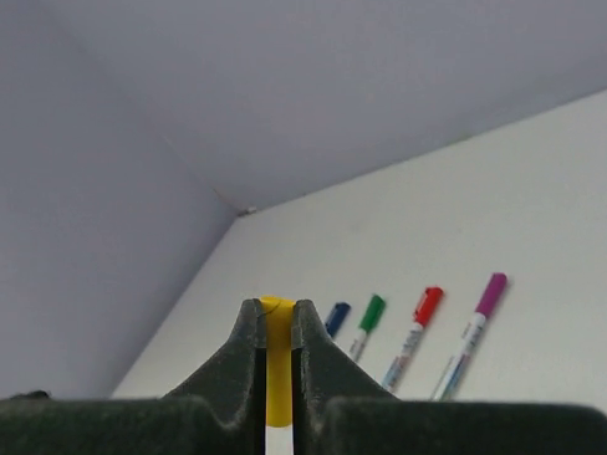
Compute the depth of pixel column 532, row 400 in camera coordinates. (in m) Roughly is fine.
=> Around 0.31 meters.
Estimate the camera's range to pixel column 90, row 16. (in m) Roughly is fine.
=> About 0.80 meters.
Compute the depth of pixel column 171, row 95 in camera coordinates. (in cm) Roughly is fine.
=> 85 centimeters.
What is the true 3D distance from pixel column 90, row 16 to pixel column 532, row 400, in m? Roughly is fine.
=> About 0.83 meters, straight-line.
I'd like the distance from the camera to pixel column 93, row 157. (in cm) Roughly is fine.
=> About 84 centimeters from the camera.
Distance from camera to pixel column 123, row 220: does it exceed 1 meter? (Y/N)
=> N.
